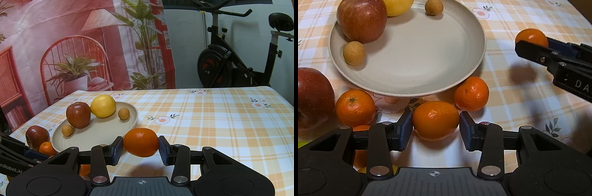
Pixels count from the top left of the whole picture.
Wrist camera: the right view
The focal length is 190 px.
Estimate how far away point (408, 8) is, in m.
0.258
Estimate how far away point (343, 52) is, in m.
0.195
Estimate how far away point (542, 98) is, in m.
0.212
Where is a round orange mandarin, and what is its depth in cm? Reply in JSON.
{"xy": [435, 123], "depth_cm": 13.9}
